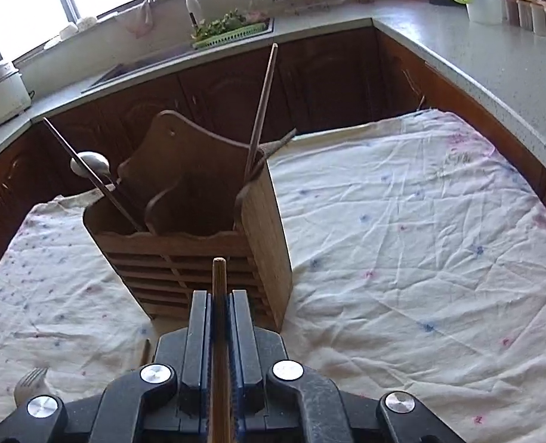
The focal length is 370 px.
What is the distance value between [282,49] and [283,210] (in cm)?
89.4

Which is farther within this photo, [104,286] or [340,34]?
[340,34]

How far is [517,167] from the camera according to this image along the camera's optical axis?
423 mm

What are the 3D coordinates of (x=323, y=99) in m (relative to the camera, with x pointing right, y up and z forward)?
(0.189, 0.429, 1.251)

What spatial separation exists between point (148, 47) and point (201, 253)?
1.706 metres

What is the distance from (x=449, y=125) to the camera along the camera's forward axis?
0.486 metres

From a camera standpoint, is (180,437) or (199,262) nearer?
(180,437)

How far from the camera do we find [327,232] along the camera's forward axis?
0.398m

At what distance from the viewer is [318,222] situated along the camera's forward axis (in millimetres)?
414

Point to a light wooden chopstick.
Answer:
(221, 423)

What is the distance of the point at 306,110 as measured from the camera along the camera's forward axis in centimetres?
127.9

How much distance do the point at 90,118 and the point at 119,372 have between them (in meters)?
1.276

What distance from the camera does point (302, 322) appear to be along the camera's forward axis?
12.46 inches

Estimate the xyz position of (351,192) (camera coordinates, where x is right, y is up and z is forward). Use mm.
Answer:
(96, 34, 443)

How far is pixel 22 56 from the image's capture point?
1.702 m

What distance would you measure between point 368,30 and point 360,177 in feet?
2.836

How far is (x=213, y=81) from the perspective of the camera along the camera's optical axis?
1217mm

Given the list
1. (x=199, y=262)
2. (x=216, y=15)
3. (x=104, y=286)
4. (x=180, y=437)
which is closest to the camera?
(x=180, y=437)
